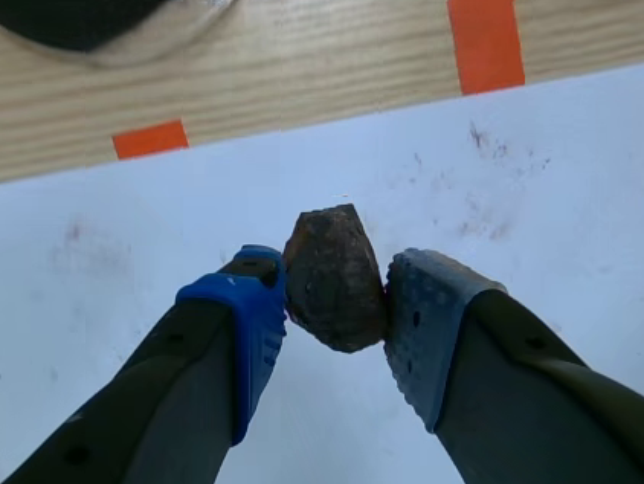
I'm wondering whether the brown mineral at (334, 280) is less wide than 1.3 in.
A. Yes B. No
A
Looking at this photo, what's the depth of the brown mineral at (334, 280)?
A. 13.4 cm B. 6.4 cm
A
